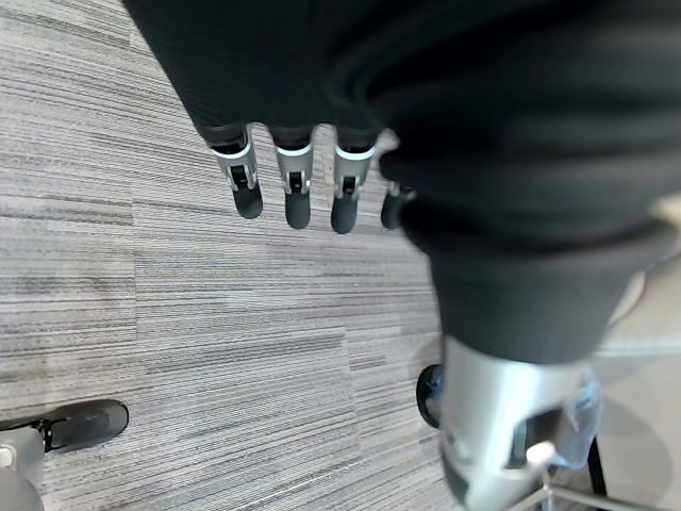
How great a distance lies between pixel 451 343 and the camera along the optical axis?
0.080m

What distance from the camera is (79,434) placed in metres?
0.468

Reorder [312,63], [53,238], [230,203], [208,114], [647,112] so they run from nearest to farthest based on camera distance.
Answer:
[647,112] < [312,63] < [208,114] < [53,238] < [230,203]

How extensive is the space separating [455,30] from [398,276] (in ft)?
2.735

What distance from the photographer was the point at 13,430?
0.429 meters

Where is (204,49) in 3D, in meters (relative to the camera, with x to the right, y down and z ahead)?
(-0.030, -0.047, 0.069)

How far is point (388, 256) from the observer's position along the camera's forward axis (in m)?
0.865

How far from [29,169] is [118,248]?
0.161 m

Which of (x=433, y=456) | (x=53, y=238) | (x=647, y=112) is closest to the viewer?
(x=647, y=112)

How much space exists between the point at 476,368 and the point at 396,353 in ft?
2.530

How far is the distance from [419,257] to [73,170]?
0.763 metres

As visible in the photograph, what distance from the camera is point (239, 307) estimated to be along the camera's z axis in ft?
2.059

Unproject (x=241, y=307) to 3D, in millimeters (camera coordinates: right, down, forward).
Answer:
(-202, 61, 629)

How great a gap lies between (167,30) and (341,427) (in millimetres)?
739

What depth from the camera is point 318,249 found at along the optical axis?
2.433 feet

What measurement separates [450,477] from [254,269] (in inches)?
22.87

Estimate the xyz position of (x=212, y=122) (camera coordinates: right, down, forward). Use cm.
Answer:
(-4.0, -4.5, 9.8)

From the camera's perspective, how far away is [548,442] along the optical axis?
3.50 inches

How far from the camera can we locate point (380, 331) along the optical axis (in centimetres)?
80.3

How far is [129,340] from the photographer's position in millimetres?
529

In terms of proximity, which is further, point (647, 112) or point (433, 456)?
point (433, 456)

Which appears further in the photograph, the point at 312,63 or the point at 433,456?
the point at 433,456

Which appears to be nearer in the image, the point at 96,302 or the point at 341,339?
the point at 96,302
